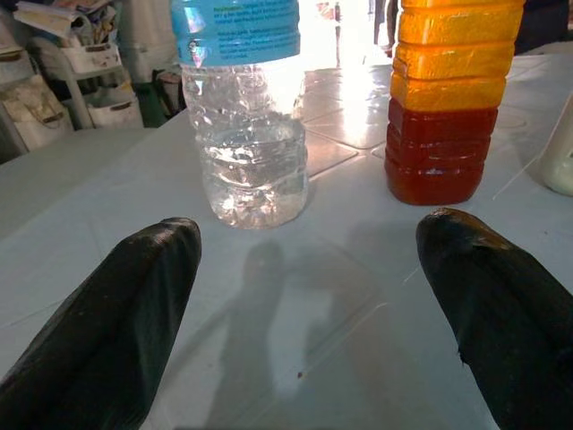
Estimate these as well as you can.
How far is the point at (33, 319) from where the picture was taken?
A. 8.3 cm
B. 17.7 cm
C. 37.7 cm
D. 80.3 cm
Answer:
B. 17.7 cm
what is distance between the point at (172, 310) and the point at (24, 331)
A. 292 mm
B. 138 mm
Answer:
B. 138 mm
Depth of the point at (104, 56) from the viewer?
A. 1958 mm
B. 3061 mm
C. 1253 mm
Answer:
C. 1253 mm
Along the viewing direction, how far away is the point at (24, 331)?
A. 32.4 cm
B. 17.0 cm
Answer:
B. 17.0 cm
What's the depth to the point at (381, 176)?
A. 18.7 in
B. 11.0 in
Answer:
B. 11.0 in
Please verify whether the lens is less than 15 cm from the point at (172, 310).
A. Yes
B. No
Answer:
A. Yes
